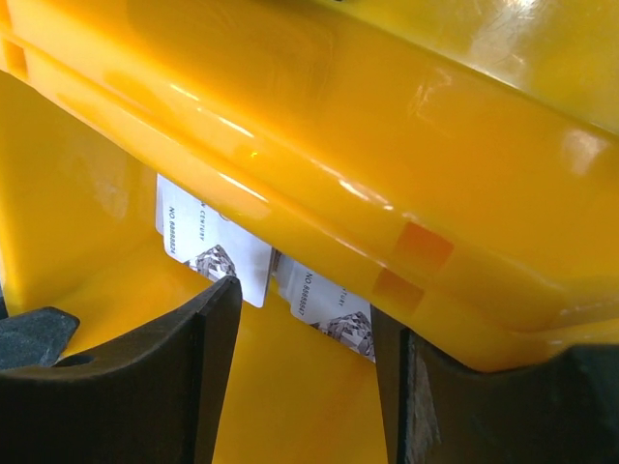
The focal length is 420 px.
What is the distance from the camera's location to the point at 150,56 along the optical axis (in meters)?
0.075

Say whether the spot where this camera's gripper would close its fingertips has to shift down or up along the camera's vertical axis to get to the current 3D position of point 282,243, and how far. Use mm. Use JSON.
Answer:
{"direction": "up", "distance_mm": 17}

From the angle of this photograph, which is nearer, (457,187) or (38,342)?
(457,187)

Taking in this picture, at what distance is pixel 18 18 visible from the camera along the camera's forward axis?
8.3cm

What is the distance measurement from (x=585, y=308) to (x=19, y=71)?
11.7 cm

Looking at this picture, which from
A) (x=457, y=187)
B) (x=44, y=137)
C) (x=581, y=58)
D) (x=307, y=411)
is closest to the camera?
(x=457, y=187)

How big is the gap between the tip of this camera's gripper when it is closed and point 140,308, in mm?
72

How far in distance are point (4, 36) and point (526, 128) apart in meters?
0.109

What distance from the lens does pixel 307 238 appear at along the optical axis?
0.074 metres

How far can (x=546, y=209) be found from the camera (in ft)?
0.223

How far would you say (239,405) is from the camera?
16.6cm

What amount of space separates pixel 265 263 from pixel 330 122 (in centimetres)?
10.2

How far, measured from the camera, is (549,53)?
0.093 meters

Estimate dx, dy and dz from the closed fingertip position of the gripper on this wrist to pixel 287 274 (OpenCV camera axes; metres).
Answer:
(-0.007, -0.001, 0.030)

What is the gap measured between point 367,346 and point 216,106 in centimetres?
13.1

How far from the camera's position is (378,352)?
128 mm

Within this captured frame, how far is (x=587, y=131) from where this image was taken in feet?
0.302

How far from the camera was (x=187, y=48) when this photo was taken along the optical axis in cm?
7.9

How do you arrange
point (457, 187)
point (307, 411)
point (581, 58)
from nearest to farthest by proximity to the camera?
1. point (457, 187)
2. point (581, 58)
3. point (307, 411)

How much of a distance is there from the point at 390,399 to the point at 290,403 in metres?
0.071

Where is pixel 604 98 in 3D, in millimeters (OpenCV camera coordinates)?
(67, -30, 92)

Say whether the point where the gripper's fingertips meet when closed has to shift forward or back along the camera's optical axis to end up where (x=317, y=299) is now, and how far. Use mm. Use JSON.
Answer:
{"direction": "forward", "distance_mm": 28}

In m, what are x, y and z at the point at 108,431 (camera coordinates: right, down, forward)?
(-0.028, 0.028, 0.058)

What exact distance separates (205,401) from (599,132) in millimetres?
113

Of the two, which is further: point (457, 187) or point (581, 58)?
point (581, 58)

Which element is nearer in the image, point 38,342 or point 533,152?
point 533,152

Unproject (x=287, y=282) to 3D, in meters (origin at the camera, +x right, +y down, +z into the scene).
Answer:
(-0.009, 0.022, 0.182)
